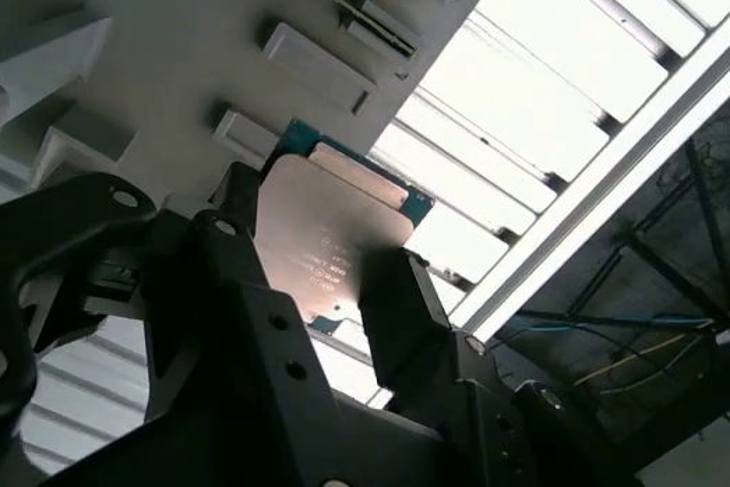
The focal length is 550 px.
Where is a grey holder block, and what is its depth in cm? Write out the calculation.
Pixel: (289, 48)
Endpoints: (271, 37), (365, 100)
Size in pixels = sqrt((365 - 271)^2 + (100 - 37)^2) = 113 px
Physical size ≈ 5.4 cm
Distance from the camera = focal length * physical size / size in pixels = 550 * 5.4 / 113 = 26.3 cm
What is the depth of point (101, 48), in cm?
26.4
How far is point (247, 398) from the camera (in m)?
0.074
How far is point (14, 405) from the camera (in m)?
0.060
